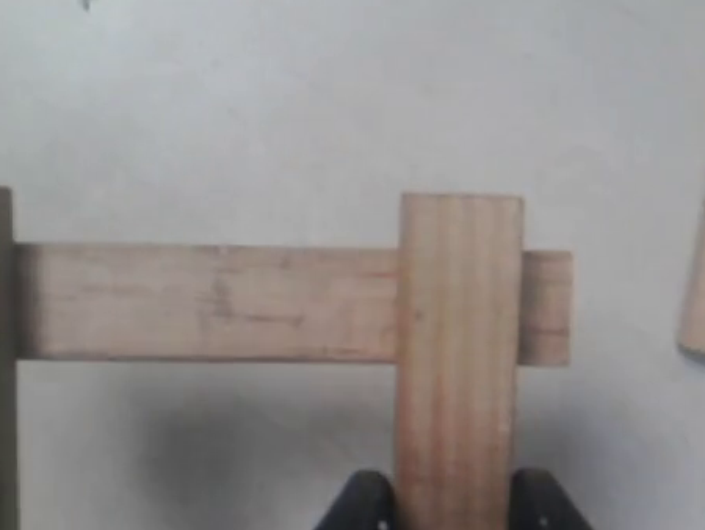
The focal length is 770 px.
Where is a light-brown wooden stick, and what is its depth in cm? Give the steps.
Location: (461, 240)
Edge pixels: (397, 463), (508, 467)
Apparent size = √((508 - 397)² + (467 - 463)²) = 111 px
Actual size ≈ 1.5 cm
Distance from the camera = focal length · actual size / apparent size = 770 · 1.5 / 111 = 10.4 cm
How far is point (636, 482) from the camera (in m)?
0.169
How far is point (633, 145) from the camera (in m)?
0.170
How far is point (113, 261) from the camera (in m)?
0.105
